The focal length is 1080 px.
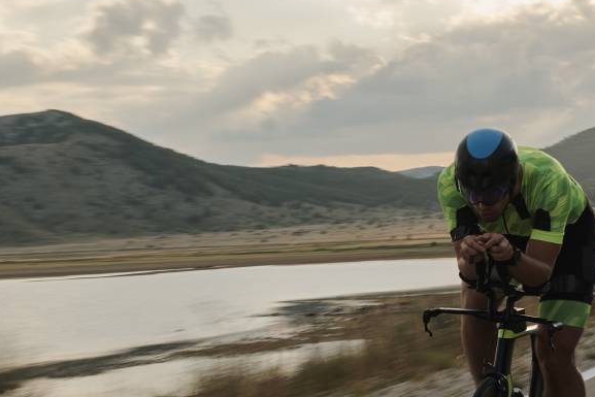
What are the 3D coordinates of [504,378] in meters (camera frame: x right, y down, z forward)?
(0.93, 0.82, 4.98)

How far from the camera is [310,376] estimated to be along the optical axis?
1505 centimetres

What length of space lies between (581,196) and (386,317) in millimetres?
26661

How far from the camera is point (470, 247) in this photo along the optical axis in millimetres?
4572

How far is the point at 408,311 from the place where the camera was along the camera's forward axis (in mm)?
32655

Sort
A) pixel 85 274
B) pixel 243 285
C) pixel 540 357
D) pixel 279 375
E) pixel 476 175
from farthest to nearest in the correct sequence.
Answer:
pixel 85 274 → pixel 243 285 → pixel 279 375 → pixel 540 357 → pixel 476 175

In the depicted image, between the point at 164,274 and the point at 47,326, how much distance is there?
3177 cm

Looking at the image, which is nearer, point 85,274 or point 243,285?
point 243,285

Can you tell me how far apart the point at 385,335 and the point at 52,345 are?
27.2ft

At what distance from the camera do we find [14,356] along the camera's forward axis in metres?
22.9

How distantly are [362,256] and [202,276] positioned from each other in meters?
22.6

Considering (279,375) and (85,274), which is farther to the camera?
(85,274)

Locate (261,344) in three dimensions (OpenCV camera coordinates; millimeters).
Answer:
(-866, 3449, 25351)

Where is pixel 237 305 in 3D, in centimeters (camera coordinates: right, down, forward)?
(-217, 386, 3864)

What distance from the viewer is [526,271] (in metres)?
4.67

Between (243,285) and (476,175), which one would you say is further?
(243,285)

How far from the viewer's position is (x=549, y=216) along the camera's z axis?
4.88m

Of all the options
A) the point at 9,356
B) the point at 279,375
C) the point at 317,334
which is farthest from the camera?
the point at 317,334

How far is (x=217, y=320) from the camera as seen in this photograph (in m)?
33.0

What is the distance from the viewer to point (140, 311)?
3617cm

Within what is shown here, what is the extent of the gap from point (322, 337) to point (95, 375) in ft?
25.8

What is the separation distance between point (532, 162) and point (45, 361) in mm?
19314

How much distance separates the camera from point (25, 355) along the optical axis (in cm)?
2382
